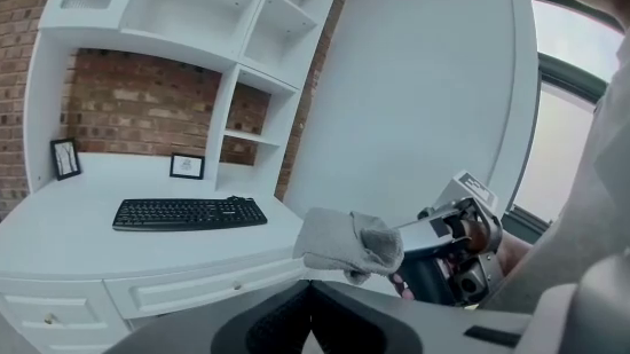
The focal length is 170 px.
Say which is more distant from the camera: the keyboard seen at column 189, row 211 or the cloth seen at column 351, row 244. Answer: keyboard
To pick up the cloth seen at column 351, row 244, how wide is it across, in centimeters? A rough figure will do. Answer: 9
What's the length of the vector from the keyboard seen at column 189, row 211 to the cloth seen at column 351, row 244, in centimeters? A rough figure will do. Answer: 50
